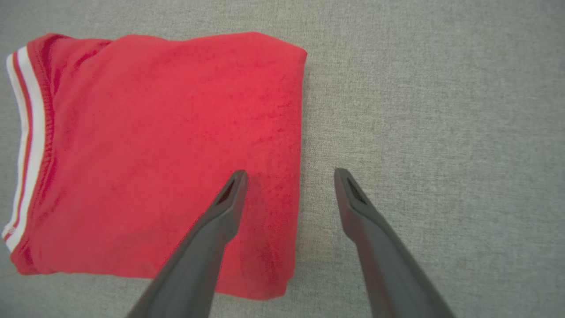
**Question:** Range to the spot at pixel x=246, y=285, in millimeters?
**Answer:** 119

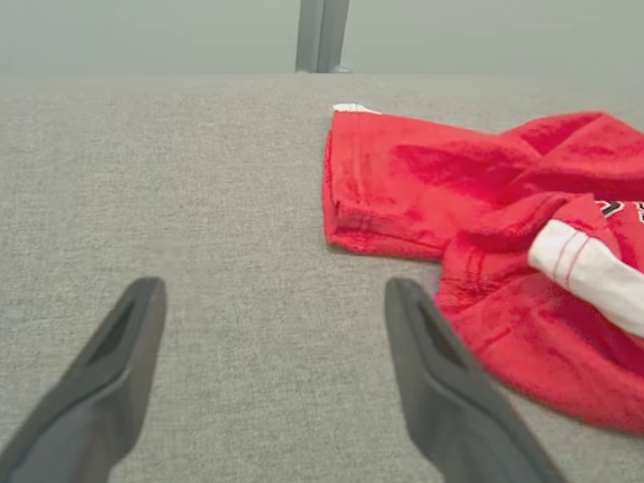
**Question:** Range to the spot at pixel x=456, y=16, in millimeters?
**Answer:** 832

